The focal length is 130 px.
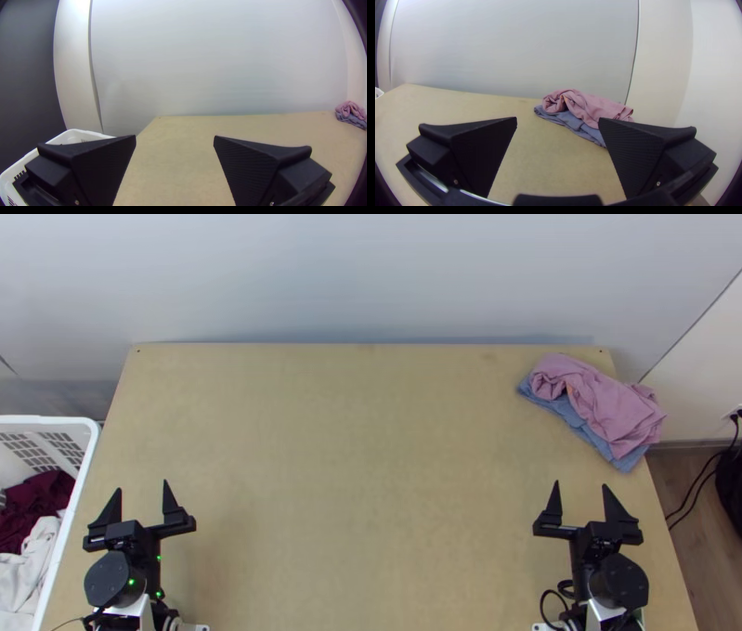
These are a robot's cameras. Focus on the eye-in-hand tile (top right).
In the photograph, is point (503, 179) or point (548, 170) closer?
point (503, 179)

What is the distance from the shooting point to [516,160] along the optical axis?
0.733 ft

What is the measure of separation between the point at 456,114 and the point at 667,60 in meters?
0.93

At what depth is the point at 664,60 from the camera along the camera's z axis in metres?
0.51

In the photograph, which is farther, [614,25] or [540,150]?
[614,25]

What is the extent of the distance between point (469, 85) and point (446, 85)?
161 mm

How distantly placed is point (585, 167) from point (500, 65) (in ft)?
1.72

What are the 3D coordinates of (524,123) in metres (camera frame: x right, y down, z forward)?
(-0.102, 0.104, 0.365)

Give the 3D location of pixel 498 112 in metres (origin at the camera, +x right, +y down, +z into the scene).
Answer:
(-0.198, 0.084, 0.390)

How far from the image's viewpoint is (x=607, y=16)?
57.9 cm

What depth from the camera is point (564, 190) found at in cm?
16.8

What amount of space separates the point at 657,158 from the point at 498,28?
634mm

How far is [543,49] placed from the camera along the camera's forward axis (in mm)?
571

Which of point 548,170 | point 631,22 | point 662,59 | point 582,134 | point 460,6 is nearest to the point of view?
point 548,170

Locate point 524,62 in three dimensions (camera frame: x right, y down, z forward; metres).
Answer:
(-0.157, -0.113, 0.570)

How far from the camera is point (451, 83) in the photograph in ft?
1.68

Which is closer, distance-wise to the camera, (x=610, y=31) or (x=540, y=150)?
(x=540, y=150)

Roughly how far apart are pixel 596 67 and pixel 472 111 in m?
0.58

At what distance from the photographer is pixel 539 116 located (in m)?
0.41

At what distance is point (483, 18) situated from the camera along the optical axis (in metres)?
0.47

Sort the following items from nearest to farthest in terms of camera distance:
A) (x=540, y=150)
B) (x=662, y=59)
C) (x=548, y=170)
(x=548, y=170) < (x=540, y=150) < (x=662, y=59)

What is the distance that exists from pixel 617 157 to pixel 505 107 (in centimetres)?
43.2

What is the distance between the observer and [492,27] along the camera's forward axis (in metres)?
0.50
